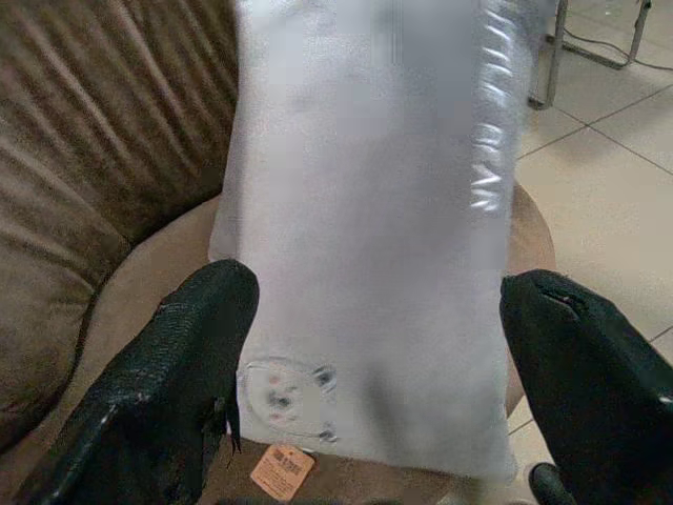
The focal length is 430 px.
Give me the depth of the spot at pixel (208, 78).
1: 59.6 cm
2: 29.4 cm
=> 1
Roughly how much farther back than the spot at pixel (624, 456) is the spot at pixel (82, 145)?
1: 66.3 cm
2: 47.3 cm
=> 2
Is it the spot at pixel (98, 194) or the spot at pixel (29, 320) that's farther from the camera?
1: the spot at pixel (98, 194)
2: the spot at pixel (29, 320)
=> 1
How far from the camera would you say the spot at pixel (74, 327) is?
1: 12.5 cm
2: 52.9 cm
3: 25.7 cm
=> 2
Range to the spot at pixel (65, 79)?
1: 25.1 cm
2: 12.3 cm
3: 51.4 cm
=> 3
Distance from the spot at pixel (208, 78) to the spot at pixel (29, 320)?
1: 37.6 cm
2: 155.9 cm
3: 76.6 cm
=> 1
